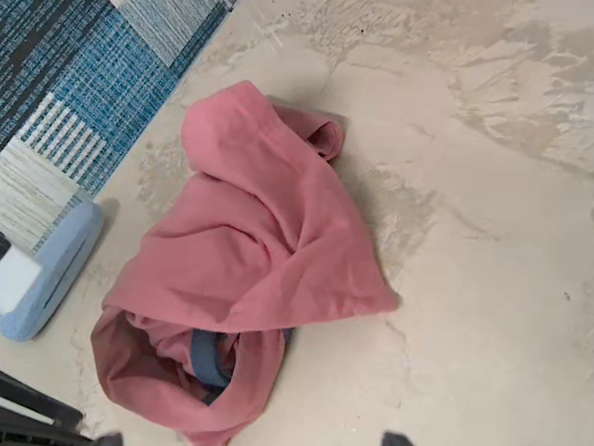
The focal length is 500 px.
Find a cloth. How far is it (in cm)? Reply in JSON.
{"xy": [255, 261], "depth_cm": 33.2}
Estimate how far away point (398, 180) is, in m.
0.372
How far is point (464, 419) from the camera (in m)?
0.262
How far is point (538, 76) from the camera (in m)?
0.350
